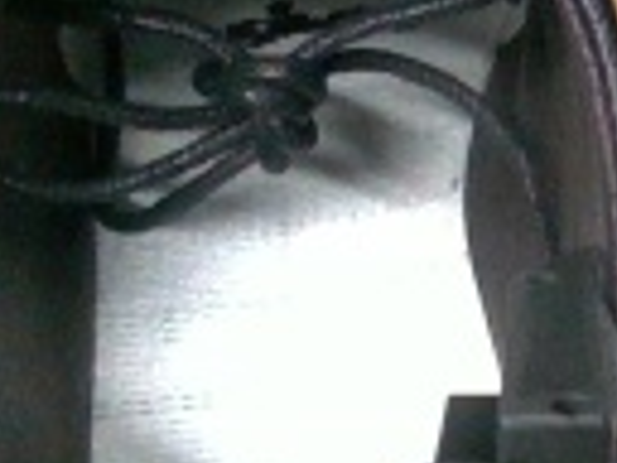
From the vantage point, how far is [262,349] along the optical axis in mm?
209

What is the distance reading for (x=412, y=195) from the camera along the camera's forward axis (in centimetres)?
21.1

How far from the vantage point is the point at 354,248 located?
0.211 metres

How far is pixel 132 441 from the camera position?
0.211m

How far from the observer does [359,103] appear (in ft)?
0.708

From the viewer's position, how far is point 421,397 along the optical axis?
198 millimetres
